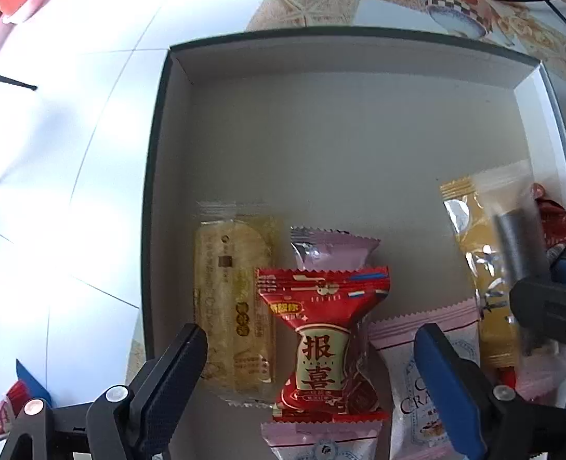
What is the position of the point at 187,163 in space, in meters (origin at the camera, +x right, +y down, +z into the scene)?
(-0.053, -0.037, 0.170)

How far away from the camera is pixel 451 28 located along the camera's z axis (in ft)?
0.55

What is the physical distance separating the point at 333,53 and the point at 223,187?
0.09m

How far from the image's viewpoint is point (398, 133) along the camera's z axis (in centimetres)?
16.1

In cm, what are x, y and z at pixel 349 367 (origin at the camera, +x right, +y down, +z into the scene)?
(2.4, 5.2, 11.1)

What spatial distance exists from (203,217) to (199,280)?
35 mm

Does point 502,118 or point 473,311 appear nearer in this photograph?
point 473,311

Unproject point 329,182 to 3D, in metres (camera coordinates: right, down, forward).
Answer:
(0.024, -0.024, 0.161)

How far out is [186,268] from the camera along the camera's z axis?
161 mm

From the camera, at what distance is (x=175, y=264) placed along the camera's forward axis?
0.16 m

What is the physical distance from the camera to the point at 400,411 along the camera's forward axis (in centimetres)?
12.3

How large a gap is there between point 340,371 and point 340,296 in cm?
2.8

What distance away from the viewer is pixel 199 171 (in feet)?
0.55

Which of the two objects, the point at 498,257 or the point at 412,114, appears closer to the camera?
the point at 498,257

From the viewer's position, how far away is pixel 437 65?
0.500ft

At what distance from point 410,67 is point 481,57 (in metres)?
0.04

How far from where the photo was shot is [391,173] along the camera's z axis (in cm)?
15.8

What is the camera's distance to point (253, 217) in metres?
0.16

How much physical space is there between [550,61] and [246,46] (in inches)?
8.98

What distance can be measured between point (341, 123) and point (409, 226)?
66mm

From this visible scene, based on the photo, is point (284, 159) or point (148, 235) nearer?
point (148, 235)
